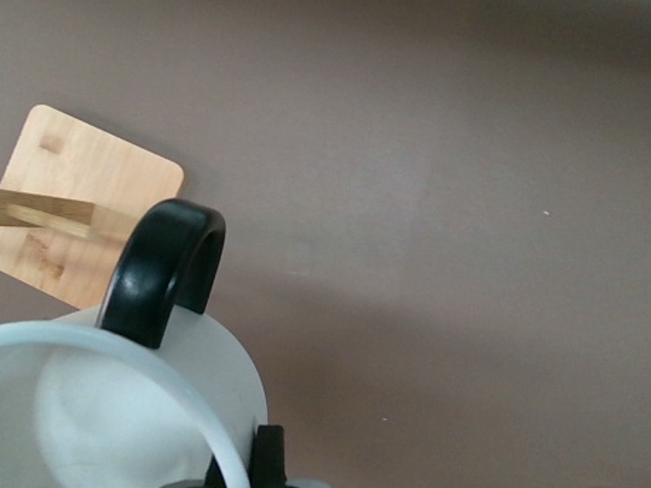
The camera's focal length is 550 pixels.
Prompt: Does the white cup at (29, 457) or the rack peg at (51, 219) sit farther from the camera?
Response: That's the rack peg.

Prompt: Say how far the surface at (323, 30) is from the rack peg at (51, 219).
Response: Roughly 28.6 cm.

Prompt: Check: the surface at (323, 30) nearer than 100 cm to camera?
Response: Yes.

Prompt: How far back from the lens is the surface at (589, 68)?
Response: The camera is 48.5 cm from the surface at (589, 68).

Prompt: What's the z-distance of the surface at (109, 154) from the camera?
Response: Roughly 49.0 cm from the viewpoint.

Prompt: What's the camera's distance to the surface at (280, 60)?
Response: 49.2 cm from the camera.

